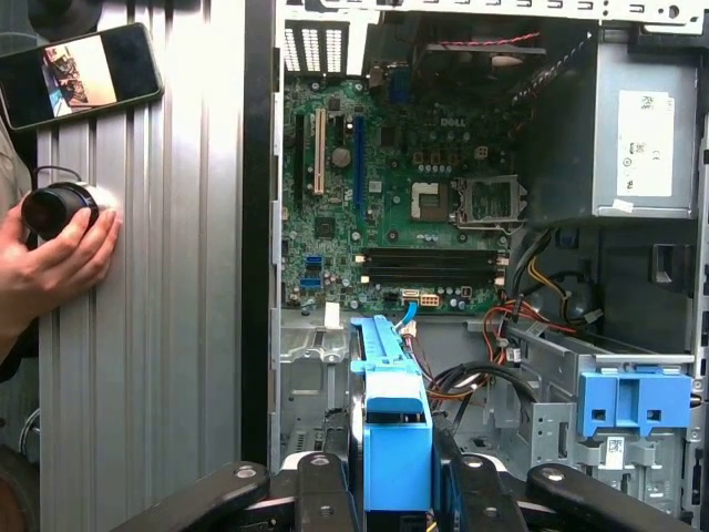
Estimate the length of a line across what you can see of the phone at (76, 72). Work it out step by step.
Actual size ≈ 7.9 cm
Edge pixels: (68, 40), (87, 115)
Size in pixels = sqrt((87 - 68)^2 + (115 - 40)^2) = 77 px
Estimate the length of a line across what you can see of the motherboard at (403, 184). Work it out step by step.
Actual size ≈ 22.7 cm
Edge pixels: (401, 309), (405, 89)
Size in pixels = sqrt((405 - 401)^2 + (309 - 89)^2) = 220 px
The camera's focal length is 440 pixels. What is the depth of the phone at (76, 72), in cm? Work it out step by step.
Depth = focal length * actual size / size in pixels = 440 * 7.9 / 77 = 45.1 cm
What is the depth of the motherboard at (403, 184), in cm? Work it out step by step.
Depth = focal length * actual size / size in pixels = 440 * 22.7 / 220 = 45.4 cm
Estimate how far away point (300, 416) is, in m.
0.480
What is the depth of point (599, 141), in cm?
32.5
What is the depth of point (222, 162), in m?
0.468
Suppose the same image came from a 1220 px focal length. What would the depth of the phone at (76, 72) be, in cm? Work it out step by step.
Depth = focal length * actual size / size in pixels = 1220 * 7.9 / 77 = 125.2 cm
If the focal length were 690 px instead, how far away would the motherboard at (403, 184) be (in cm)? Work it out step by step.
Depth = focal length * actual size / size in pixels = 690 * 22.7 / 220 = 71.2 cm
